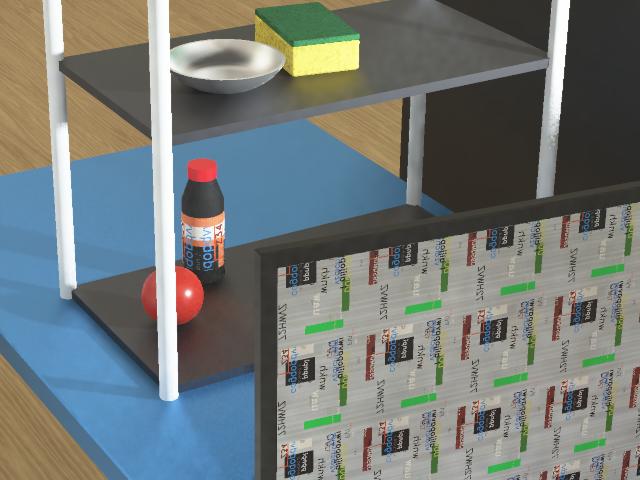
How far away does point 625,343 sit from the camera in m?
0.922

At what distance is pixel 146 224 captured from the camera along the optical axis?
6.145 feet

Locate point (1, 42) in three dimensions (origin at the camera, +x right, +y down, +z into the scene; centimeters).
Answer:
(-96.3, -59.7, 499.1)

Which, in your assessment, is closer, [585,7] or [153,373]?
[153,373]

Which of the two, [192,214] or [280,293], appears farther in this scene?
[192,214]

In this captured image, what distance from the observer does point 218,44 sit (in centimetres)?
158.3

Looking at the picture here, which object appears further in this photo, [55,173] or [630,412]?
[55,173]

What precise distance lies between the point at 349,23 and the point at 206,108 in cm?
28.2

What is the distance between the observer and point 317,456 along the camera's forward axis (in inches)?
34.06

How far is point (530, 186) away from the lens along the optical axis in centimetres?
207.1

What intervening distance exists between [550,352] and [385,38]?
817 millimetres

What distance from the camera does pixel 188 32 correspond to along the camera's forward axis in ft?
16.743

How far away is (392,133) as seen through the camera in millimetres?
4383

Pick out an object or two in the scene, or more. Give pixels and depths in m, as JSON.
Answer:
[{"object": "sponge", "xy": [308, 38], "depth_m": 1.558}]

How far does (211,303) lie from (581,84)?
0.550 metres

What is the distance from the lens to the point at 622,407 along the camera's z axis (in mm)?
942

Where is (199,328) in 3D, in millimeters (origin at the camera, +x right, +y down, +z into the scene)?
(-119, 88, 1636)

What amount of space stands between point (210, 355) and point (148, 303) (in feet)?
0.278
